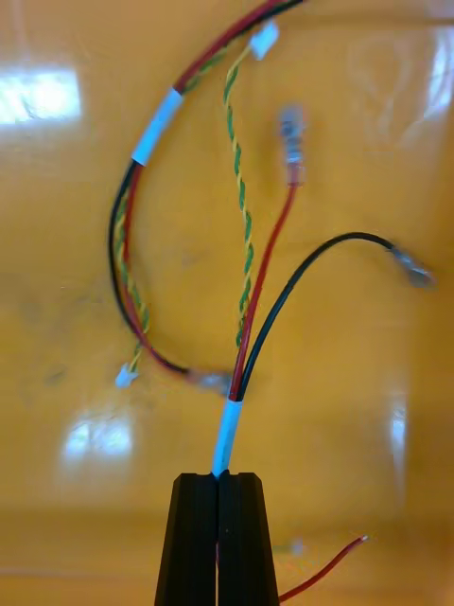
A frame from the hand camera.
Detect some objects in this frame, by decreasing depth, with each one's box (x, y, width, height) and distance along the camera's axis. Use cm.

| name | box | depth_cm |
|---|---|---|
| red wire | [279, 536, 88, 67] | 16.4 |
| red wire | [122, 287, 51, 85] | 13.5 |
| red wire | [124, 164, 20, 100] | 12.4 |

